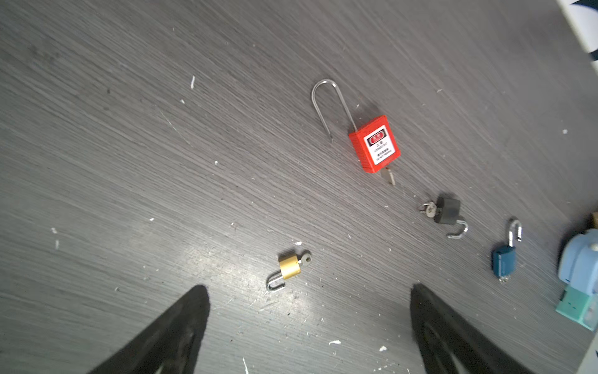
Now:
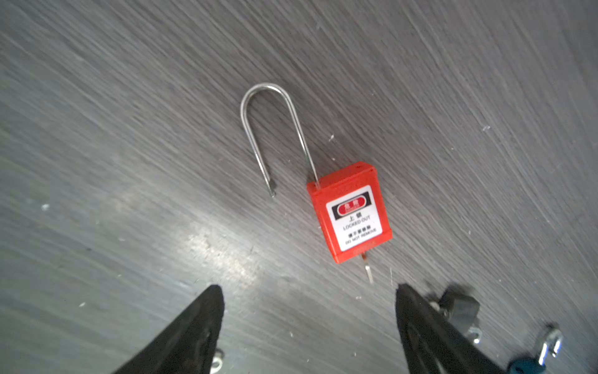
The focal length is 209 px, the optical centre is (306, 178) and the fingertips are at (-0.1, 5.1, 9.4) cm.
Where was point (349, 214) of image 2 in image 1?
[376, 142]
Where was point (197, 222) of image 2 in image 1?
[292, 164]
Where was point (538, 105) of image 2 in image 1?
[464, 74]
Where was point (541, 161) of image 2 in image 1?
[475, 106]
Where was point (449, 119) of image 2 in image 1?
[418, 88]
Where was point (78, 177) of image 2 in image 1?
[232, 143]
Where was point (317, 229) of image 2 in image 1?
[356, 162]
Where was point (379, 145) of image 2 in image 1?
[383, 107]
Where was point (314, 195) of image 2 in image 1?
[356, 134]
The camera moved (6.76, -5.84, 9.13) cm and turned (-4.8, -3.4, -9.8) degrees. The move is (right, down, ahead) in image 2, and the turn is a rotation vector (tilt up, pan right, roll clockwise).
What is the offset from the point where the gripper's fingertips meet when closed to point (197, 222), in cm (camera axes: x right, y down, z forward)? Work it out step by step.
In image 1: (292, 164)
Lens distortion: small
With the camera's turn undone = (292, 164) rotated by (4.8, 3.4, 9.8) degrees = (308, 145)
Parallax in x = 308 − 197 = 111 px
Pixels from centre = 308 − 306 = 2 px
Depth = (focal length × move right − pixels from centre × move ahead) / parallax = (209 × 6.76 − 2 × 9.13) / 111 = (1412.84 − 18.26) / 111 = 1394.58 / 111 = 12.6 cm
Right of the camera ≈ -6.7 cm
Down from the camera ≈ 2.5 cm
Offset = (right, down, depth) − fingertips = (-6.7, 2.5, 12.6) − (-0.1, 5.1, 9.4) = (-6.6, -2.6, 3.2) cm
Would the fingertips close on that exact spot? no
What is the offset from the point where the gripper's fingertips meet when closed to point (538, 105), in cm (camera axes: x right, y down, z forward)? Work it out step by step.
In image 1: (464, 74)
Lens distortion: small, but non-square pixels can throw off triangulation
Depth by eye ≈ 15.3 cm
Right of the camera ≈ 17.0 cm
Down from the camera ≈ -5.0 cm
Offset = (right, down, depth) − fingertips = (17.0, -5.0, 15.3) − (-0.1, 5.1, 9.4) = (17.1, -10.1, 5.9) cm
Would the fingertips close on that exact spot? no
